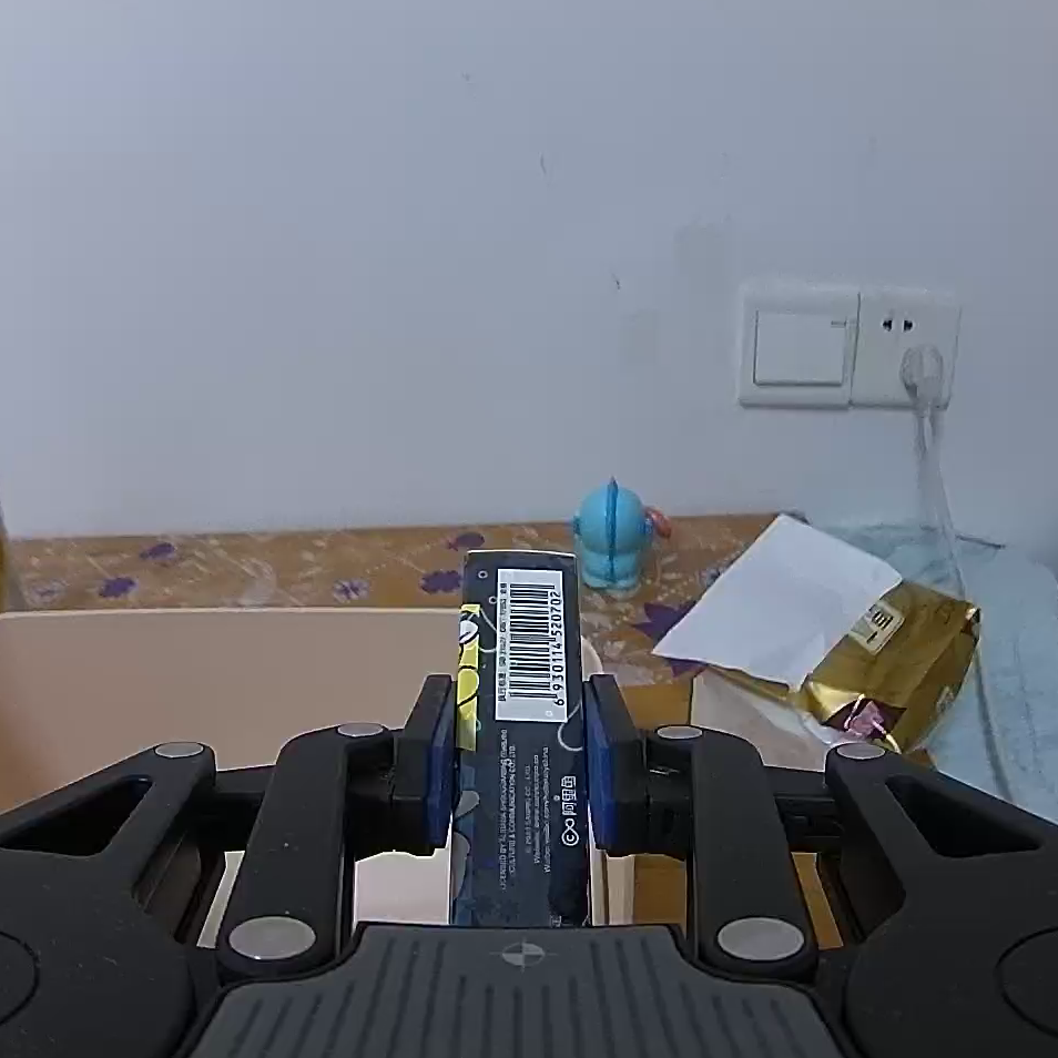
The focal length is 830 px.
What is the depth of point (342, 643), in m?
0.324
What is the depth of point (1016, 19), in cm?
44.6
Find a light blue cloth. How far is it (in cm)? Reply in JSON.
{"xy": [1025, 734], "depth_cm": 43.0}
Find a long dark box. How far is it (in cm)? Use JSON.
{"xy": [519, 860], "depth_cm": 11.0}
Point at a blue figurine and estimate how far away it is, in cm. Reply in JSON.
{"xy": [612, 524], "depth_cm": 51.3}
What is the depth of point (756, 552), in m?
0.439
